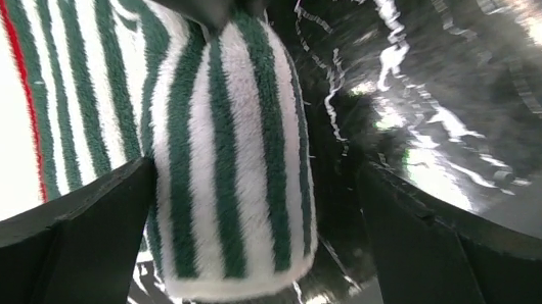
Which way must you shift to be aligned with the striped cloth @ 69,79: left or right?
left
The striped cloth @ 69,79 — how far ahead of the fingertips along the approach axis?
2.3 inches
